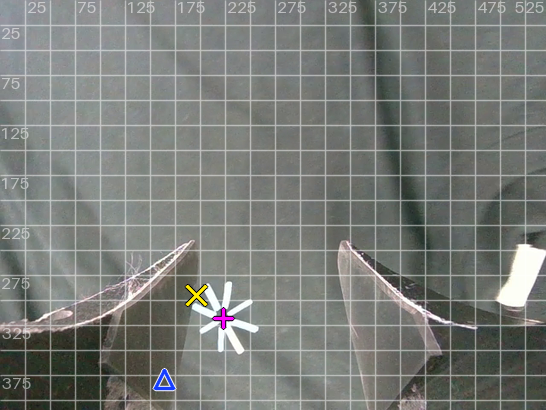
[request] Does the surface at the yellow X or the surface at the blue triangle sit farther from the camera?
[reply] the surface at the yellow X
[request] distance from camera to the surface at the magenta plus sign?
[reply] 250mm
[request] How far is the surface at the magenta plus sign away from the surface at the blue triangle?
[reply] 150mm
